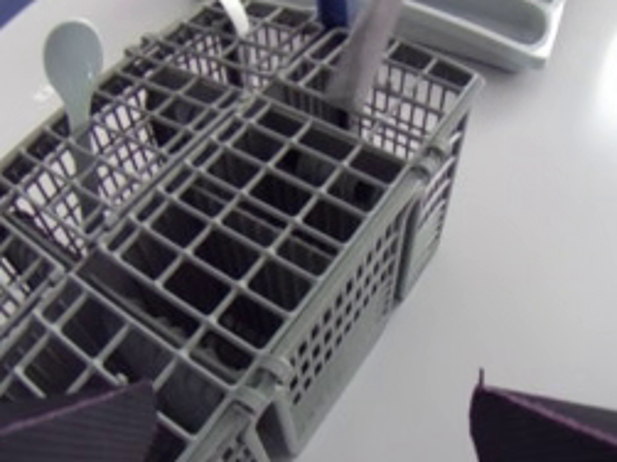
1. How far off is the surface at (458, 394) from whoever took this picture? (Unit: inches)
Looks like 10.3 in.
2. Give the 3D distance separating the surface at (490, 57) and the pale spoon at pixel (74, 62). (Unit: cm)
Around 32.2 cm.
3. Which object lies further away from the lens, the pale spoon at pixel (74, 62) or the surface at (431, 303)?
The surface at (431, 303) is further away.
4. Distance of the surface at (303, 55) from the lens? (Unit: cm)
The depth is 23.1 cm.
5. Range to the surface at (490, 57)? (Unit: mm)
The surface at (490, 57) sits about 405 mm away.
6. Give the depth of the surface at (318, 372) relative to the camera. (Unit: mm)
Approximately 212 mm.
